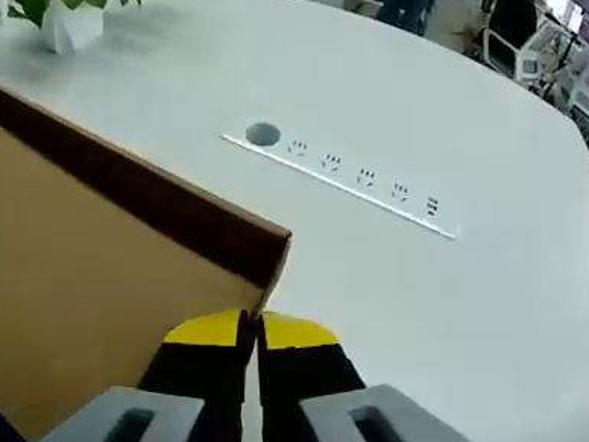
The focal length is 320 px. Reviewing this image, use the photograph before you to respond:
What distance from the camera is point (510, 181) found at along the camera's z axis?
394 mm

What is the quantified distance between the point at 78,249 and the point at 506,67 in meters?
2.468

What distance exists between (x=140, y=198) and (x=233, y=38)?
475mm

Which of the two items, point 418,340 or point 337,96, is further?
point 337,96

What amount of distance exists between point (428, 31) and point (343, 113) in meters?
2.592

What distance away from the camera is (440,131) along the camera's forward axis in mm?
431

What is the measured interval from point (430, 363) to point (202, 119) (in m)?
0.361

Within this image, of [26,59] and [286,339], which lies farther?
[26,59]

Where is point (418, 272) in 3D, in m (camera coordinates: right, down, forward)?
(0.118, 0.052, 0.288)

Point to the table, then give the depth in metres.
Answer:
[474,312], 0.269 metres

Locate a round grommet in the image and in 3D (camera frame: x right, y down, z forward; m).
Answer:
(261,134), at (-0.037, -0.101, 0.363)

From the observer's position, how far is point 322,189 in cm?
32.9

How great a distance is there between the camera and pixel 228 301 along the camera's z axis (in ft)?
0.532

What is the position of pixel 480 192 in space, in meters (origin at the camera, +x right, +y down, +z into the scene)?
(0.245, -0.028, 0.368)

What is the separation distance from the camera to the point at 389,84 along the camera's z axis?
48.9 centimetres

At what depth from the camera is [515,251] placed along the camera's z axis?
1.052 feet

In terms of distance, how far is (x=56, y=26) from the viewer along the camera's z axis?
37.6cm

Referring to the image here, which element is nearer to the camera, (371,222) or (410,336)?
(410,336)

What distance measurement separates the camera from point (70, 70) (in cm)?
39.6
